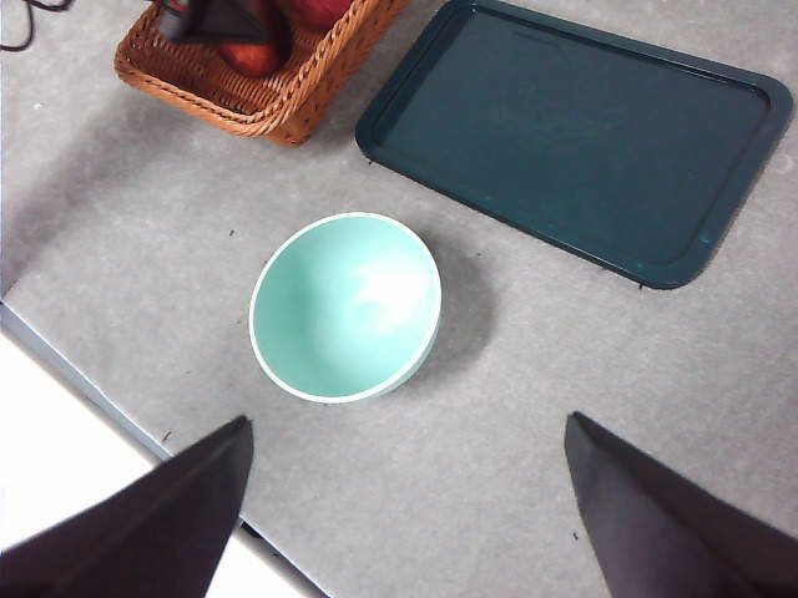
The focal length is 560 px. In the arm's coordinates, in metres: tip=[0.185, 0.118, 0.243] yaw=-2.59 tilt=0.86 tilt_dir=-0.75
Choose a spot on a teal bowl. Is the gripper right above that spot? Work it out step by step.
Teal bowl: pixel (344, 308)
Going straight down, the gripper lands at: (524, 516)
Error right in the picture ~ -0.109 m
Error up in the picture ~ 0.133 m
Picture right, in the arm's axes = (cos(yaw), sin(yaw)) = (cos(-2.59), sin(-2.59)) = (-0.852, -0.524)
Picture up, in the arm's axes = (-sin(yaw), cos(yaw)) = (0.524, -0.852)
Move = error right * picture right + error up * picture up = -0.109 * (-0.852, -0.524) + 0.133 * (0.524, -0.852) = (0.163, -0.056) m
Goal = tip + move = (0.185, 0.118) + (0.163, -0.056) = (0.348, 0.062) m
Distance to move = sqrt(0.163**2 + (-0.056)**2) = 0.172 m
Lined up (within 0.02 m)? 0.172 >= 0.02, so no
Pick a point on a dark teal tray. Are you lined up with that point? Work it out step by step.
Dark teal tray: pixel (619, 148)
Going straight down, the gripper lands at: (524, 516)
Error right in the picture ~ 0.082 m
Error up in the picture ~ 0.228 m
Picture right, in the arm's axes = (cos(yaw), sin(yaw)) = (cos(-2.59), sin(-2.59)) = (-0.852, -0.524)
Picture up, in the arm's axes = (-sin(yaw), cos(yaw)) = (0.524, -0.852)
Move = error right * picture right + error up * picture up = 0.082 * (-0.852, -0.524) + 0.228 * (0.524, -0.852) = (0.050, -0.237) m
Goal = tip + move = (0.185, 0.118) + (0.050, -0.237) = (0.235, -0.119) m
Distance to move = sqrt(0.050**2 + (-0.237)**2) = 0.242 m
Lined up (within 0.02 m)? 0.242 >= 0.02, so no
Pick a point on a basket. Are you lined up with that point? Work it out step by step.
Basket: pixel (281, 106)
Going straight down, the gripper lands at: (524, 516)
Error right in the picture ~ -0.138 m
Error up in the picture ~ 0.264 m
Picture right, in the arm's axes = (cos(yaw), sin(yaw)) = (cos(-2.59), sin(-2.59)) = (-0.852, -0.524)
Picture up, in the arm's axes = (-sin(yaw), cos(yaw)) = (0.524, -0.852)
Move = error right * picture right + error up * picture up = -0.138 * (-0.852, -0.524) + 0.264 * (0.524, -0.852) = (0.256, -0.153) m
Goal = tip + move = (0.185, 0.118) + (0.256, -0.153) = (0.441, -0.035) m
Distance to move = sqrt(0.256**2 + (-0.153)**2) = 0.298 m
Lined up (within 0.02 m)? 0.298 >= 0.02, so no
